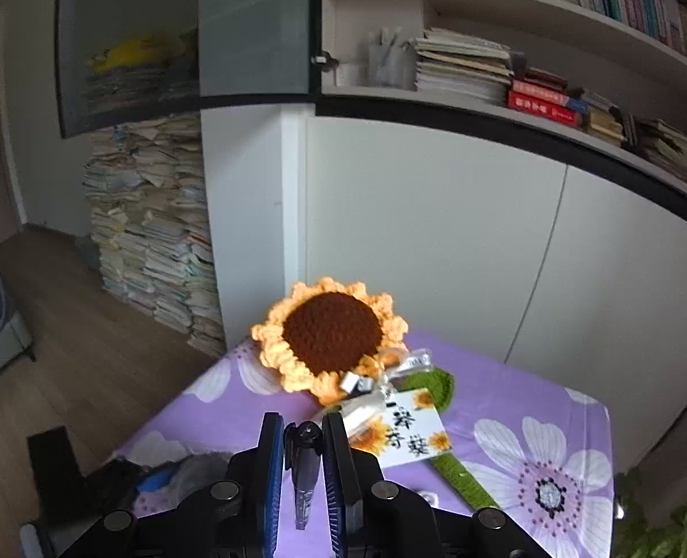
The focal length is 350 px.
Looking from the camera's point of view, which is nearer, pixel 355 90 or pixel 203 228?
pixel 355 90

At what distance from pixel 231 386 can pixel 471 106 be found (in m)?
0.617

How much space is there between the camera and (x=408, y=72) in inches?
24.39

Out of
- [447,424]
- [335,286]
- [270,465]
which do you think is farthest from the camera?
[335,286]

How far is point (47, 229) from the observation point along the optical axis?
2344 mm

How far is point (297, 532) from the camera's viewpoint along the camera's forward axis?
0.266 m

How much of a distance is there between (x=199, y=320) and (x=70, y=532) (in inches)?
45.56

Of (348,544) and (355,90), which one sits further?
(355,90)

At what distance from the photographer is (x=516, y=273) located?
0.640m

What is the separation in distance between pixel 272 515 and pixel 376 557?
0.026 metres

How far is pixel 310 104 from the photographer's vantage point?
27.31 inches

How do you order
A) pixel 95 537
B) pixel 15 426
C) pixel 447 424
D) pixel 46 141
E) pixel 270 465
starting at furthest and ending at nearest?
1. pixel 46 141
2. pixel 15 426
3. pixel 447 424
4. pixel 270 465
5. pixel 95 537

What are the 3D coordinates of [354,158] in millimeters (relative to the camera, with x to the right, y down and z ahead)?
(26, -247, 692)

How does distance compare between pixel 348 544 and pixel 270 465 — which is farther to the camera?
pixel 270 465

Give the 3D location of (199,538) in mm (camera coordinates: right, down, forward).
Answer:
(-28, 51, 51)

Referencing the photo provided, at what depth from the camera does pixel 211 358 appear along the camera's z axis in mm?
1181

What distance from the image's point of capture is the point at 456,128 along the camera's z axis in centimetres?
60.1

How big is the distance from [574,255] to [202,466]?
26.70 inches

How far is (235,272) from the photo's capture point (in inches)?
34.93

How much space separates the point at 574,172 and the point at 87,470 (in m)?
1.364

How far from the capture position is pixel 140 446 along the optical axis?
32.0cm

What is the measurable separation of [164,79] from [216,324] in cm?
89.6

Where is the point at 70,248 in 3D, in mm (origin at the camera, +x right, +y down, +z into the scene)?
(-1935, -300, 1972)
